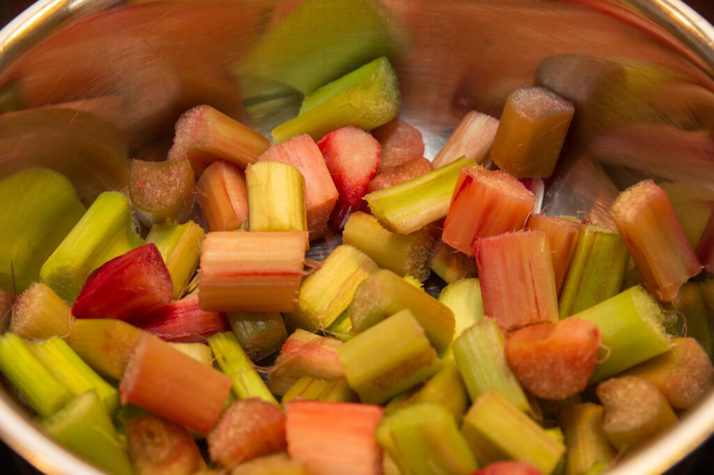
Operator: is the camera less than 10 cm away from the chopped rhubarb at (655, 239)
Robot: no
Operator: what depth is the green rhubarb piece at (347, 103) at
Give it in centimeters. Round it. Tell me briefly.
Robot: Looks like 26 cm.
Operator: What's the distance from my viewpoint to pixel (355, 103)? Give it in centimeters. Round it. Tell me briefly.
Robot: About 26 cm.
Operator: How far does pixel (680, 63) lie from the point of view of this shot? Give it in centimeters. Round it. Tell me briefly.
Robot: 23 cm, roughly.
Operator: distance camera the red rhubarb piece at (349, 168)
Give it in centimeters. Round it. Answer in a sentence.
Robot: That's 25 cm.
Operator: What is the Euclidean distance between the chopped rhubarb at (655, 239) and the red rhubarb piece at (349, 168)? Give it in centimeters. Round it. Tell me briefly.
Robot: About 8 cm, straight-line.
